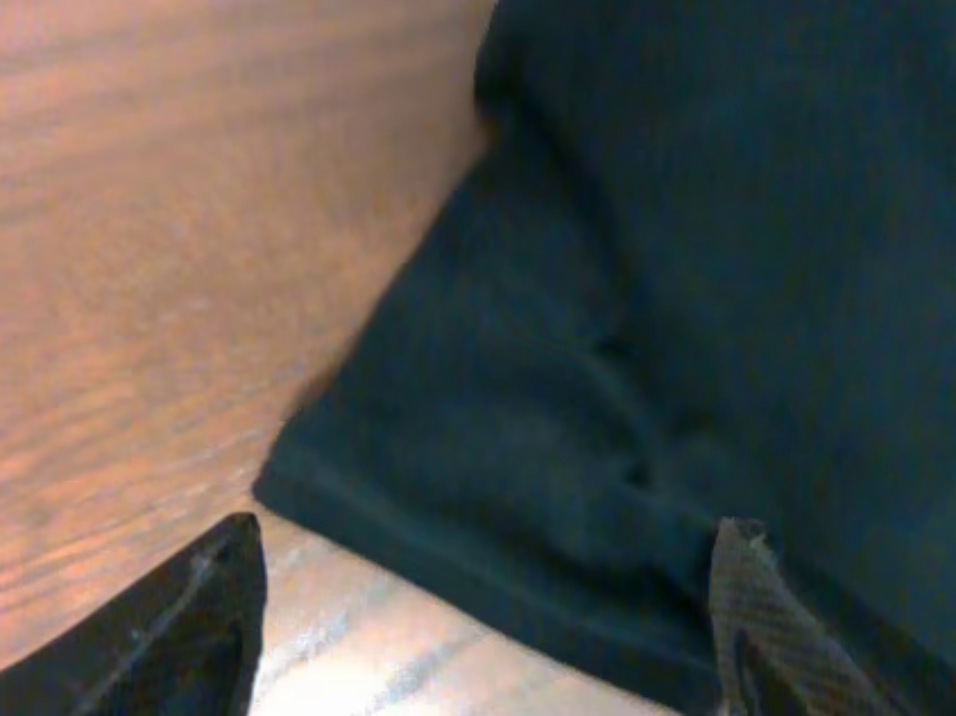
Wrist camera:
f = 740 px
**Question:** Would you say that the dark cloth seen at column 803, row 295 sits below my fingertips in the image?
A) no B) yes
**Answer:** A

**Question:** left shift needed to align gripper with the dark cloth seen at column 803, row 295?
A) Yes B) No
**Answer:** B

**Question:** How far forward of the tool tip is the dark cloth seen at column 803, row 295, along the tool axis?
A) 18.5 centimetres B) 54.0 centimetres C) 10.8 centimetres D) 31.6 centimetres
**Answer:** C

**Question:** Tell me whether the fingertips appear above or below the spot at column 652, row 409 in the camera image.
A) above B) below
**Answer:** B

